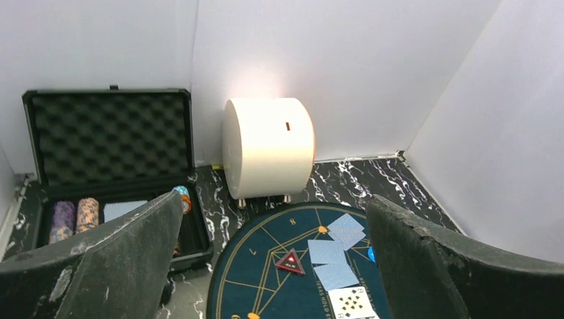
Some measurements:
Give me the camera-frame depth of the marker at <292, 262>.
Roughly 69.7 centimetres
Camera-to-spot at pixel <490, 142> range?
Roughly 87.1 centimetres
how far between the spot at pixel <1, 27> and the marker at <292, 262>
Roughly 71.8 centimetres
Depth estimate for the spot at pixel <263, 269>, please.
Roughly 67.2 centimetres
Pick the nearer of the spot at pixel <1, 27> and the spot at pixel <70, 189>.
The spot at pixel <1, 27>
